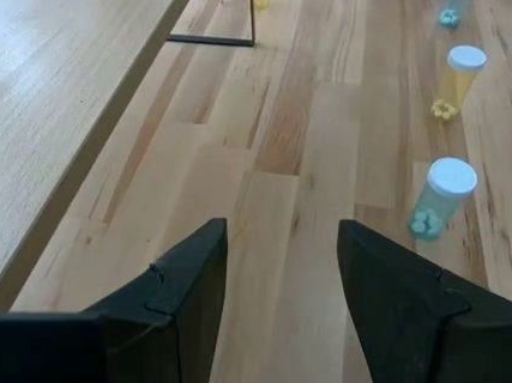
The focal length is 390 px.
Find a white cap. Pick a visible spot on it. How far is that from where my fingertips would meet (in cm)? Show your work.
Where the fingertips would meet: at (290, 238), depth ≈ 11.0 cm
White cap: at (452, 177), depth ≈ 23.0 cm
Ahead = object depth - fingertip depth = 23.0 - 11.0 = 12.0 cm
Right of the fingertips ≈ 10.8 cm
Down from the fingertips ≈ -1.5 cm
Total distance = √(ahead² + right² + down²) = √(12.0² + 10.8² + (-1.5)²) = 16.2 cm
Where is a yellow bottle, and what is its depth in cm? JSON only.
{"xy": [465, 59], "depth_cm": 29.4}
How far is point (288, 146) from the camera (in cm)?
33.4
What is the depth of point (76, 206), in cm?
30.9
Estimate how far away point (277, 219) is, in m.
0.29
